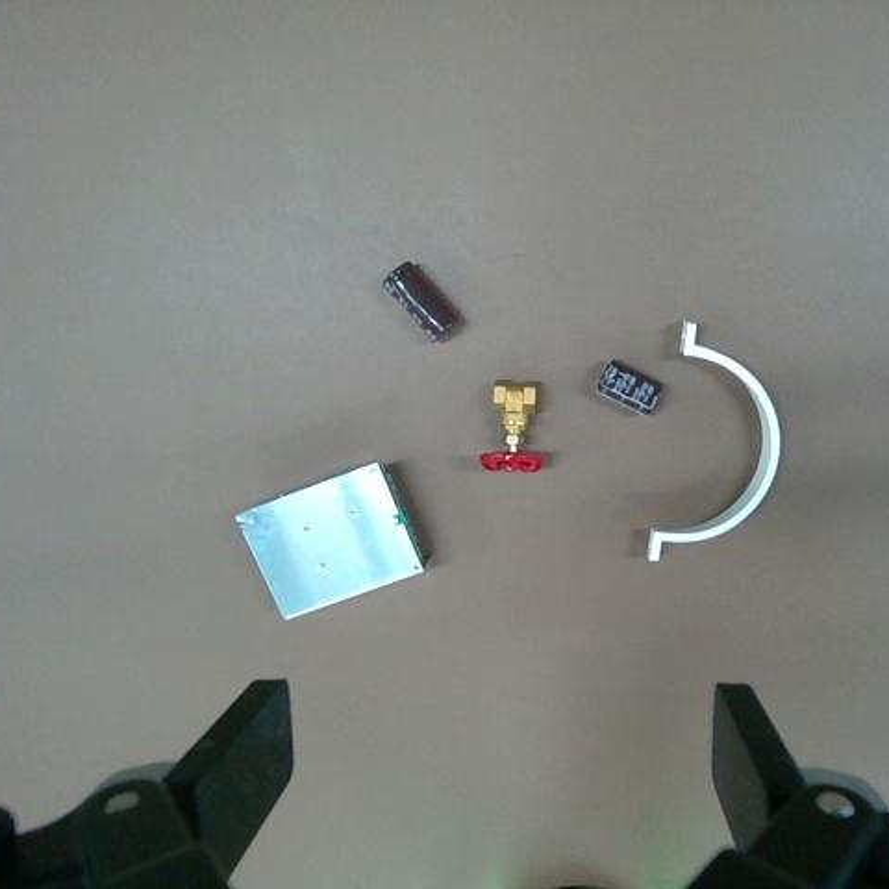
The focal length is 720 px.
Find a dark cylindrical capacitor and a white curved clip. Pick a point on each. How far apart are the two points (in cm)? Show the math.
Dark cylindrical capacitor: pixel (406, 282), depth ≈ 56.0 cm
White curved clip: pixel (749, 500), depth ≈ 59.0 cm
Difference across the image ≈ 32.5 cm
Depth difference = 59.0 - 56.0 = 3.0 cm
Total distance = sqrt(difference across the image^2 + depth difference^2) = sqrt(32.5^2 + 3.0^2) = 32.6 cm
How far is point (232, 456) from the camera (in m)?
0.62
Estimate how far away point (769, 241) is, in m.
0.57
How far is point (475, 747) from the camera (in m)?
0.67
